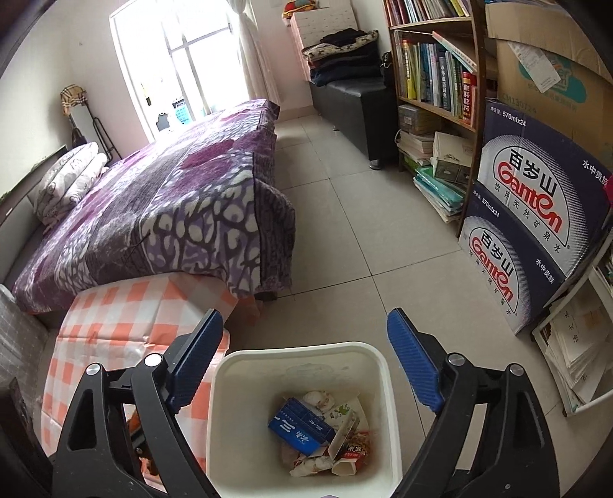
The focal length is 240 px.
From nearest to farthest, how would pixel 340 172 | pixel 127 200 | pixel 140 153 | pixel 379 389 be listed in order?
1. pixel 379 389
2. pixel 127 200
3. pixel 340 172
4. pixel 140 153

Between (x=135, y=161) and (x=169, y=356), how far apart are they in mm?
1584

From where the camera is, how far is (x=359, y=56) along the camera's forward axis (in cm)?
112.7

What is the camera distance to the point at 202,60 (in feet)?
5.258

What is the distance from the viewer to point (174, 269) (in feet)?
1.516

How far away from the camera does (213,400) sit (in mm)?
241

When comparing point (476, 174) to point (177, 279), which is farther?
point (476, 174)

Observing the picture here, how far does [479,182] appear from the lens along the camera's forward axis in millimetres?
482

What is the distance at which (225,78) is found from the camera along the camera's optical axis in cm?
180.4

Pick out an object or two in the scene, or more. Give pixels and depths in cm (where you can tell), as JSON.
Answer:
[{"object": "blue carton", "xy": [299, 425], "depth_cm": 34.5}, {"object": "window", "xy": [184, 57]}, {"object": "checkered cloth", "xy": [114, 329], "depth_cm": 34.1}, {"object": "water cartons", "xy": [536, 199]}, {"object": "bed", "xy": [172, 199], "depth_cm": 46.7}]

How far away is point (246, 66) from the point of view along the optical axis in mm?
1623

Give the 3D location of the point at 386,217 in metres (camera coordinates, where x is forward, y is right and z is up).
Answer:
(0.812, 0.288, 0.117)

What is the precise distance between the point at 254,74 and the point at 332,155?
1.288 m

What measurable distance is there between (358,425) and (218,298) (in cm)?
40.4

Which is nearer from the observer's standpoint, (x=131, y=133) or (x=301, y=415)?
(x=301, y=415)

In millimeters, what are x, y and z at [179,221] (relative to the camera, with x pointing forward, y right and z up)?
(434, -262, 59)

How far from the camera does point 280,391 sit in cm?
39.7

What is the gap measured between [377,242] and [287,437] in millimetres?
611
